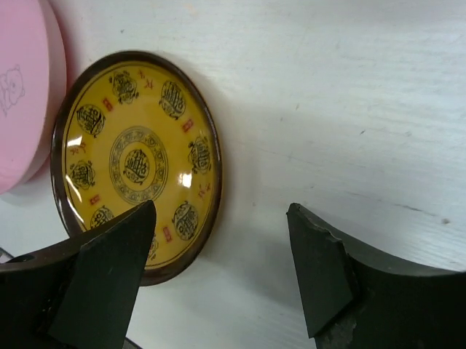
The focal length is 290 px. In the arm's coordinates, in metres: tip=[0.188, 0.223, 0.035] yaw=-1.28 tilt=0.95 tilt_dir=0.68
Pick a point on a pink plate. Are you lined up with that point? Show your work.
Pink plate: pixel (33, 65)
Where the gripper would land, going straight down: (237, 206)
Error right in the picture ~ -0.198 m
Error up in the picture ~ 0.112 m
Picture right, in the arm's axes = (cos(yaw), sin(yaw)) = (cos(-1.28), sin(-1.28)) = (0.287, -0.958)
Picture up, in the arm's axes = (-sin(yaw), cos(yaw)) = (0.958, 0.287)
Move = error right * picture right + error up * picture up = -0.198 * (0.287, -0.958) + 0.112 * (0.958, 0.287) = (0.050, 0.222) m
Target = tip + move = (0.188, 0.223) + (0.050, 0.222) = (0.238, 0.445) m
Length of the move = sqrt(0.050**2 + 0.222**2) = 0.228 m
Lined up (within 0.02 m)? 0.228 >= 0.02, so no
